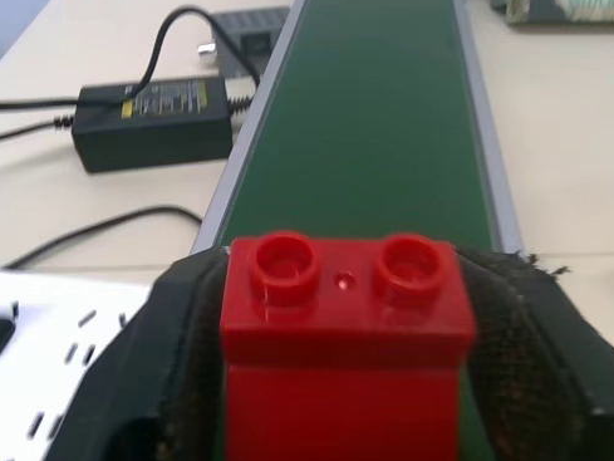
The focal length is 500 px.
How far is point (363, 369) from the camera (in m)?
0.076
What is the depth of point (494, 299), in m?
0.079
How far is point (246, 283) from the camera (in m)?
0.080
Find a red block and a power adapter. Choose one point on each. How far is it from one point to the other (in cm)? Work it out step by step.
Red block: pixel (347, 334), depth ≈ 7.3 cm
Power adapter: pixel (177, 121), depth ≈ 28.9 cm
Difference in the image plane ≈ 10.7 cm
Depth difference = 28.9 − 7.3 = 21.6 cm
Total distance = √(difference in the image plane² + depth difference²) = √(10.7² + 21.6²) = 24.1 cm
